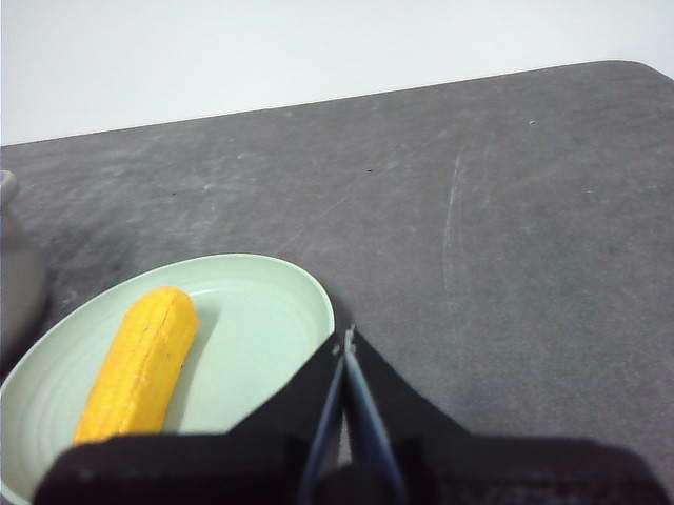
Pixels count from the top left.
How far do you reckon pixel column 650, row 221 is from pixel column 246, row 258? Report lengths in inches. 11.9 inches
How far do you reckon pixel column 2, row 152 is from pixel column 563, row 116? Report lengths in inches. 34.4 inches
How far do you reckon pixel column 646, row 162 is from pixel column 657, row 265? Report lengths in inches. 6.3 inches
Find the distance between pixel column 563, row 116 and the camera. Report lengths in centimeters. 54.8 centimeters
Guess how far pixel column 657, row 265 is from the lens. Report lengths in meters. 0.314 meters
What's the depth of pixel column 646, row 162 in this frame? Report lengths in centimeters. 43.0 centimeters
